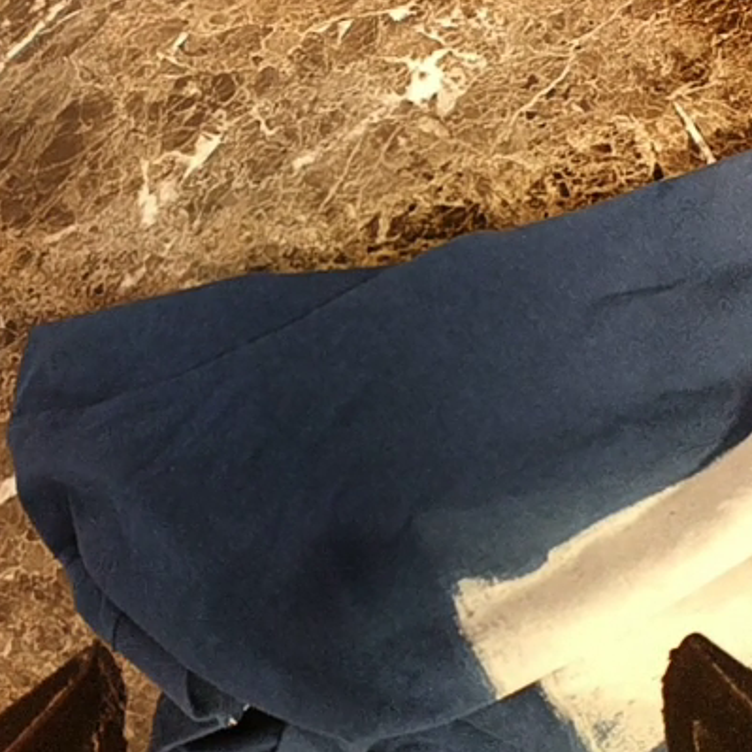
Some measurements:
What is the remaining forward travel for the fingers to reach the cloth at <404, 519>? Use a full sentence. Along where the gripper points, the separation between its tips and the cloth at <404, 519> is 7.4 cm.
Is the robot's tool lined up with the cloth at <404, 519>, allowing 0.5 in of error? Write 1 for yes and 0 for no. 0
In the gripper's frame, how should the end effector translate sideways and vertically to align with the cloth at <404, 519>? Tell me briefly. Go 0.3 cm right and 2.5 cm down.
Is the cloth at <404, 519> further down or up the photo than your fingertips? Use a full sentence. The cloth at <404, 519> is further up in the photo.
